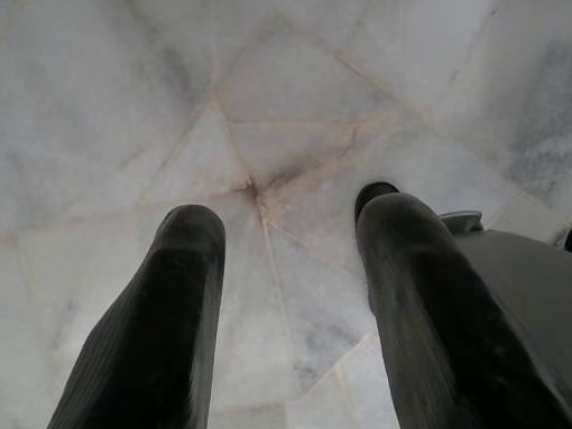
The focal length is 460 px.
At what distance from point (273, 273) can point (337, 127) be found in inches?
8.69

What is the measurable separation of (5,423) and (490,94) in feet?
2.822

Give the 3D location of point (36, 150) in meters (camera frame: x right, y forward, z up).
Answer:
(-0.359, 0.634, 0.092)

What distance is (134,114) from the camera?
0.623m

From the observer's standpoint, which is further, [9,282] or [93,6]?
[9,282]

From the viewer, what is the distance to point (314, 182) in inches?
24.67

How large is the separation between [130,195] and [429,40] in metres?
0.459

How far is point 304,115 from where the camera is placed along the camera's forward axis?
0.618 metres

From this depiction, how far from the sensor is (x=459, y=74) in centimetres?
61.1

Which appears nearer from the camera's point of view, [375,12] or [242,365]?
[375,12]

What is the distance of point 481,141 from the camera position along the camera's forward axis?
61.7 cm

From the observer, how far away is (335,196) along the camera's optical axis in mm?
628

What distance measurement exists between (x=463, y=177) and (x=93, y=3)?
559 millimetres

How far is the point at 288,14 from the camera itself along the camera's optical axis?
1.993 ft

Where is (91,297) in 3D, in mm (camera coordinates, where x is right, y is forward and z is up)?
(-286, 658, -122)

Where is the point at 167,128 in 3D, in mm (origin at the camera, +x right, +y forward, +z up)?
(-165, 624, 120)

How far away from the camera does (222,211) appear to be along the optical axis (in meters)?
0.632

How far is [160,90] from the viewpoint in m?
0.618

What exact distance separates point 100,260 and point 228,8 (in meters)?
0.398

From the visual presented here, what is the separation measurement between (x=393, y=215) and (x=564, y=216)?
63.3 cm

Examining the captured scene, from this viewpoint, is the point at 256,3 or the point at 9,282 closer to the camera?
the point at 256,3
